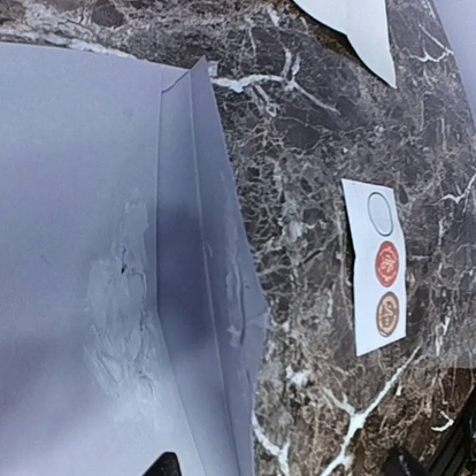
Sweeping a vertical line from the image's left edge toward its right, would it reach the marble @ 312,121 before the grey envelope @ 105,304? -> No
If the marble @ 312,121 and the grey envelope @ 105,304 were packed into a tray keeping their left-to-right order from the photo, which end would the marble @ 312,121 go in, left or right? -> Right
